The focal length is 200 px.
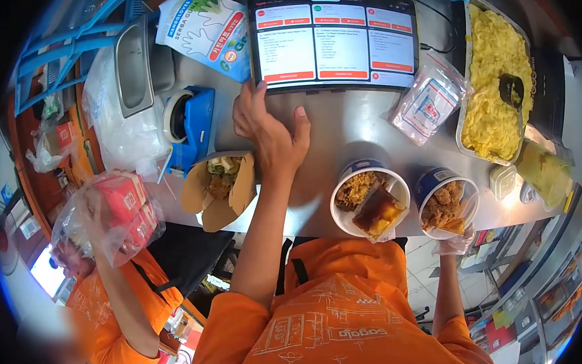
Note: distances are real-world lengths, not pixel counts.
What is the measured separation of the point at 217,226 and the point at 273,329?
0.193 meters

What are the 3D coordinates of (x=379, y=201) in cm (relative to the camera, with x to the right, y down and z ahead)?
(13.1, 2.9, 27.8)

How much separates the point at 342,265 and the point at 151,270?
57.2cm

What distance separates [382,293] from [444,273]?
163 millimetres

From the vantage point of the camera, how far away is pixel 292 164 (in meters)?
0.312

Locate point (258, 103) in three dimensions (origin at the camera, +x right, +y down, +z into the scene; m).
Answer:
(-0.043, -0.102, 0.244)

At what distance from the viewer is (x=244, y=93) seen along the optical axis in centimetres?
26.6

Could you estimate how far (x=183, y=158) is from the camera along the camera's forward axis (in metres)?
0.317

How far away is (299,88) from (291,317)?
337mm

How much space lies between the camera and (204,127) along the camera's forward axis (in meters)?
0.330

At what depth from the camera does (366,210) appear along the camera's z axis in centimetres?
29.4

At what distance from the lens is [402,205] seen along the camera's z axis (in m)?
0.266

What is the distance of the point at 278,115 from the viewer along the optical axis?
1.219 feet

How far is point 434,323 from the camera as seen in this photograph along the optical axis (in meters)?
0.287

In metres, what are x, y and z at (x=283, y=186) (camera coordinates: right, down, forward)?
(-0.011, 0.008, 0.327)

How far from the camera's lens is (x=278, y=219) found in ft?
1.103

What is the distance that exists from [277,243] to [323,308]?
13.8 centimetres

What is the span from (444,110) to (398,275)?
0.395 m
